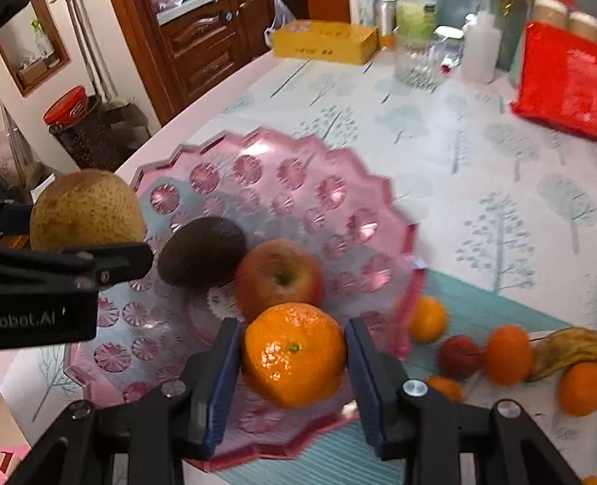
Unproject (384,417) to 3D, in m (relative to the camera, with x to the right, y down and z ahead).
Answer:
(0.022, 0.044, 0.071)

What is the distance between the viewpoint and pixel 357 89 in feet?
1.481

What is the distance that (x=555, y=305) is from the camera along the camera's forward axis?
9.04 inches

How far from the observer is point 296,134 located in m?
0.396

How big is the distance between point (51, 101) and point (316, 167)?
1446mm

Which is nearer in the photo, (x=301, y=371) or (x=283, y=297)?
(x=301, y=371)

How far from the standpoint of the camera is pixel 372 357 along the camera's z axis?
9.3cm

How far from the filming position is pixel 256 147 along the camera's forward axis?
0.295 meters

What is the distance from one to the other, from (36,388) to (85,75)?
1397mm

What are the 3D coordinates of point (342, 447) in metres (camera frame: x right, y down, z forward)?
(0.032, 0.145, 0.195)

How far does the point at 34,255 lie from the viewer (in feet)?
0.284

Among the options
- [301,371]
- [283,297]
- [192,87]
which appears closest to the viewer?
[301,371]

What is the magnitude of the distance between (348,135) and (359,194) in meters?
0.164

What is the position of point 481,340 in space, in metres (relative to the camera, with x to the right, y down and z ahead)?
(0.150, 0.080, 0.226)

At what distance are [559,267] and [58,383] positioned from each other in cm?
51.4

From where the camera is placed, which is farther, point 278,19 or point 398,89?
point 278,19

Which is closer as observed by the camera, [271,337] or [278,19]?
[271,337]

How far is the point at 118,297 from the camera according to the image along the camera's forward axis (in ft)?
0.800

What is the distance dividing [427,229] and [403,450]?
0.839 ft

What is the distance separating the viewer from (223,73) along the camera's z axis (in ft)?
4.674

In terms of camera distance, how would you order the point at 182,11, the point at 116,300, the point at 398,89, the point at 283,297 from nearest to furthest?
the point at 283,297, the point at 116,300, the point at 398,89, the point at 182,11

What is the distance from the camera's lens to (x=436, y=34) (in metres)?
0.458

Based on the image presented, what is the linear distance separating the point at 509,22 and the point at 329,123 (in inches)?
18.01
